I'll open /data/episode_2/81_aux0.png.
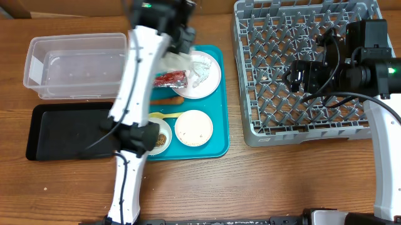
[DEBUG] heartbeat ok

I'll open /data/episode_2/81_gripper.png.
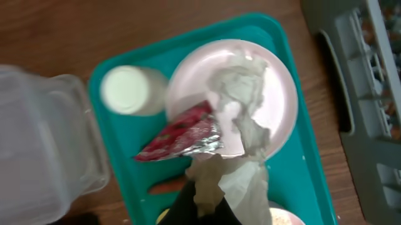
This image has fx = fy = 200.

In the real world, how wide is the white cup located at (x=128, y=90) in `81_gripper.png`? The white cup located at (x=128, y=90) in `81_gripper.png`: about 55 mm.
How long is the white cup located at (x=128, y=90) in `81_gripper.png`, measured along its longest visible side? Around 81 mm long.
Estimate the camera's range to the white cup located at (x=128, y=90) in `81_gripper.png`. About 232 mm.
